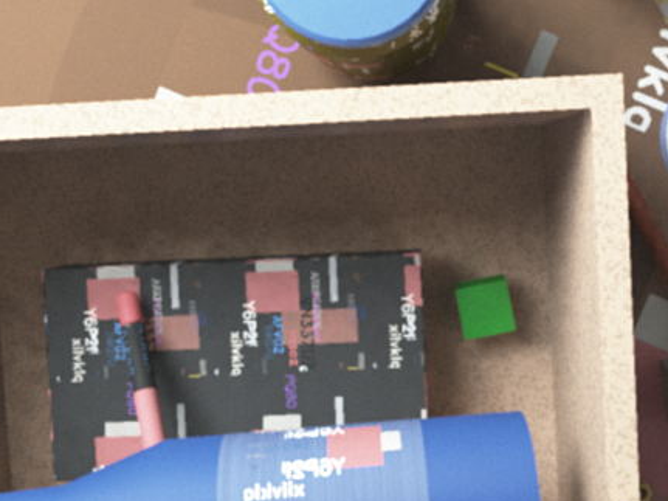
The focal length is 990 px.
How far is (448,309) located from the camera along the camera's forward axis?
497mm

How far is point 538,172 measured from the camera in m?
0.485

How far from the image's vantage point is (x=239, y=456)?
370 millimetres

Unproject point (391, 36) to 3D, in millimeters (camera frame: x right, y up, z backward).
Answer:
(21, 79, -362)

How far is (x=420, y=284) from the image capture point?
17.62 inches

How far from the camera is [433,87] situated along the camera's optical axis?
32.3 cm

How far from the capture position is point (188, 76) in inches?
19.81

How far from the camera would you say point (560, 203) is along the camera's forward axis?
421mm

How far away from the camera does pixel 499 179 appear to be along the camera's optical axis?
488 millimetres

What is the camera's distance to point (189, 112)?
0.333 metres
